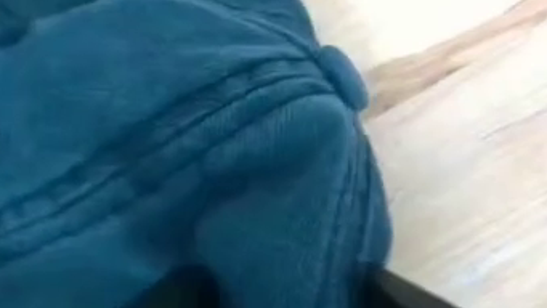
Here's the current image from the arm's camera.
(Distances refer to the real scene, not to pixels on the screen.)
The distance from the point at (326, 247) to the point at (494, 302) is 9.5 cm.
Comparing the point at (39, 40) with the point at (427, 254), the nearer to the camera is the point at (39, 40).
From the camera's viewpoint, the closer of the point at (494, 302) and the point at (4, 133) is the point at (4, 133).
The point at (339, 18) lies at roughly 17.1 cm from the camera.
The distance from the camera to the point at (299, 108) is 11.3 cm.
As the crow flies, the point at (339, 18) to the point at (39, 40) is 9.2 cm.
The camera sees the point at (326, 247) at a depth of 10.3 cm.
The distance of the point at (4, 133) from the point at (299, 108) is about 6.8 cm.
